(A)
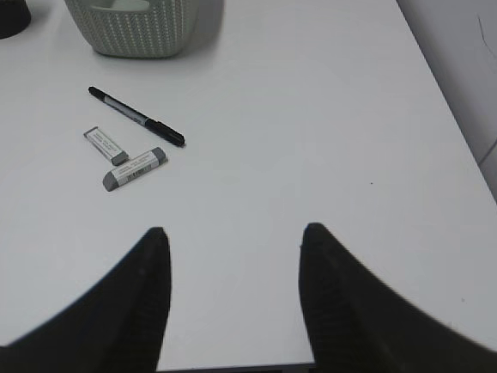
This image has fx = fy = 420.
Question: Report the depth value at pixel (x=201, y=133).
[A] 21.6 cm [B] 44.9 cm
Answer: [B]

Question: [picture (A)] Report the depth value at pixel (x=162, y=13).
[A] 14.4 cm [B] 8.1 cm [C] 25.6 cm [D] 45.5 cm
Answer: [D]

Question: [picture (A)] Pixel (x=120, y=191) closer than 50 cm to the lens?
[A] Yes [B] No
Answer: [A]

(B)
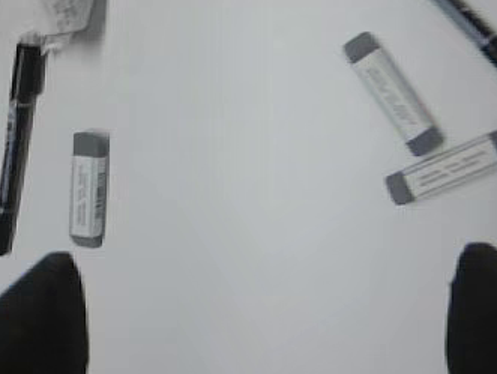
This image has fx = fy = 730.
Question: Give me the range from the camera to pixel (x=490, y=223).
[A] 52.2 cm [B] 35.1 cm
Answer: [B]

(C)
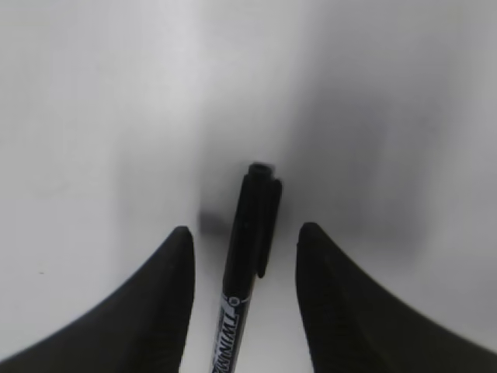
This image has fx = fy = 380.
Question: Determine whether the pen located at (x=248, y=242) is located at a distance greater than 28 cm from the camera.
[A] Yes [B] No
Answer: [B]

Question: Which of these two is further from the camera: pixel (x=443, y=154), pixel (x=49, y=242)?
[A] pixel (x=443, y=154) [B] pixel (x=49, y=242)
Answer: [B]

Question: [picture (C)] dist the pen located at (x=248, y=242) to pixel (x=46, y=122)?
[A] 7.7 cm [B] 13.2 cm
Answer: [A]

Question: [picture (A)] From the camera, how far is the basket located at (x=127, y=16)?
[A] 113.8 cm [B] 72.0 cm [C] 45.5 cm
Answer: [C]

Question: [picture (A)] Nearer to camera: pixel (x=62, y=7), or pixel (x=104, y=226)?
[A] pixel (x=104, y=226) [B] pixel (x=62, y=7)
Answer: [A]

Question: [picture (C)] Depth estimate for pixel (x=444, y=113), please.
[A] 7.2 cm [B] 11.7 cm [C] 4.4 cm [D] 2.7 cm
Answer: [B]

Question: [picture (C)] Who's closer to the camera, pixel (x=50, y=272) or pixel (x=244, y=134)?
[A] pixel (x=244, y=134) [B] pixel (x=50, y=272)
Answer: [A]

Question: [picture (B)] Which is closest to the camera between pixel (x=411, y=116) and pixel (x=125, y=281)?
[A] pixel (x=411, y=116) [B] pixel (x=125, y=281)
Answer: [A]

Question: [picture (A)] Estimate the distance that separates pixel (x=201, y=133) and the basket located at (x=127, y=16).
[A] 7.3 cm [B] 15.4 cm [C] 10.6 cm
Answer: [B]

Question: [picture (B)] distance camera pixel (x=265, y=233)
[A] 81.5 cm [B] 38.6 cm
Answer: [B]

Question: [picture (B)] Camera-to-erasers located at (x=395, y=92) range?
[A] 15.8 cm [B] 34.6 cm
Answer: [B]

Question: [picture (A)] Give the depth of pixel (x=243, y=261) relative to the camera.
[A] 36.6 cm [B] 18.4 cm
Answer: [A]

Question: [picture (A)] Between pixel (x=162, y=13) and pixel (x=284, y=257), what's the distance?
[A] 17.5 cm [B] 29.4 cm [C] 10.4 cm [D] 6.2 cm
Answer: [B]

